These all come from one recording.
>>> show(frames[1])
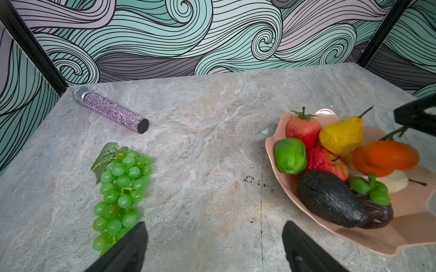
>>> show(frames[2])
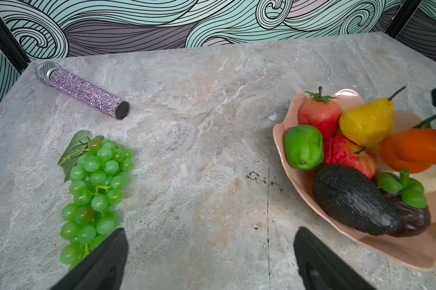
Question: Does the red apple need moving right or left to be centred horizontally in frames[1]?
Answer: left

